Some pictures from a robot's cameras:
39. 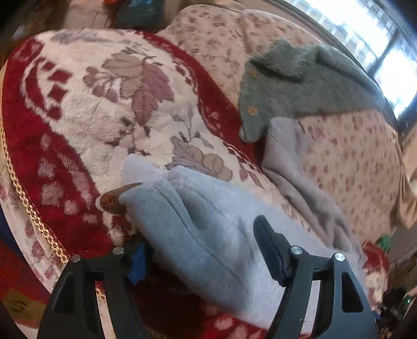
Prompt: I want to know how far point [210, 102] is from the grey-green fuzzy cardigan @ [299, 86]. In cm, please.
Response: About 28.0 centimetres apart.

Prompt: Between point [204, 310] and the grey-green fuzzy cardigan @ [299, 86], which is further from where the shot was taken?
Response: Farther: the grey-green fuzzy cardigan @ [299, 86]

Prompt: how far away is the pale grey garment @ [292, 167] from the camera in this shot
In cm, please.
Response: It's about 35.2 centimetres away.

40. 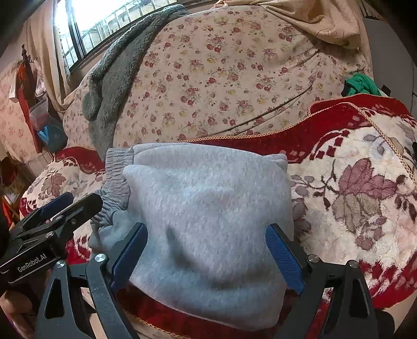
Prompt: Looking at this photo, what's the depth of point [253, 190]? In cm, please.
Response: The camera is 16.8 centimetres from point [253, 190].

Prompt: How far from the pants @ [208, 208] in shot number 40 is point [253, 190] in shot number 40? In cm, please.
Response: They're about 5.4 centimetres apart.

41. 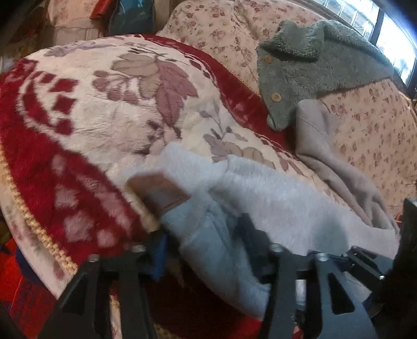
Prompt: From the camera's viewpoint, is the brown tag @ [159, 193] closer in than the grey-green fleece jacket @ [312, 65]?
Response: yes

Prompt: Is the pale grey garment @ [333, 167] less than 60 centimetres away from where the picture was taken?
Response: yes

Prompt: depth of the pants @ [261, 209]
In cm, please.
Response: It's roughly 13.4 centimetres from the lens.

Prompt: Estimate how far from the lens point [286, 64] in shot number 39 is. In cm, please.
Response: 34.6 centimetres.

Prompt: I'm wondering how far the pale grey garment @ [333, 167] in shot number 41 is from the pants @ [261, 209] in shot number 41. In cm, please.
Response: approx 30.2 centimetres

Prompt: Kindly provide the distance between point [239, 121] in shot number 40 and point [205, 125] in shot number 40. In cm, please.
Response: Best guess: 10.5 centimetres.

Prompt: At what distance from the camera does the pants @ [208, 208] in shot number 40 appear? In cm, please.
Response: 15.1 centimetres, roughly.

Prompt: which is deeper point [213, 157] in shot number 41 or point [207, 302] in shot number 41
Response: Point [213, 157] in shot number 41 sits farther back.

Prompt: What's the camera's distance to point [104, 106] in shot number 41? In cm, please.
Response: Looks like 12.9 centimetres.

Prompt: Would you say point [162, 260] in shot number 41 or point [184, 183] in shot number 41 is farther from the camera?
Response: Probably point [184, 183] in shot number 41.

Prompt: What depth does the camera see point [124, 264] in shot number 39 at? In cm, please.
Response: 6.4 centimetres from the camera.

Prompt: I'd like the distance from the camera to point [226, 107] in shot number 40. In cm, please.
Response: 46.4 centimetres.

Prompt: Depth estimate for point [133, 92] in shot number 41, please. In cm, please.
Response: Estimated at 15.8 centimetres.

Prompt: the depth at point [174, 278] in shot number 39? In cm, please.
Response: Point [174, 278] in shot number 39 sits about 13.7 centimetres away.

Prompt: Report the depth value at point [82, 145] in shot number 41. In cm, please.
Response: I'd say 10.9 centimetres.

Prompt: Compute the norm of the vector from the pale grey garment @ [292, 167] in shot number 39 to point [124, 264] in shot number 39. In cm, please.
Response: Approximately 38.6 centimetres.

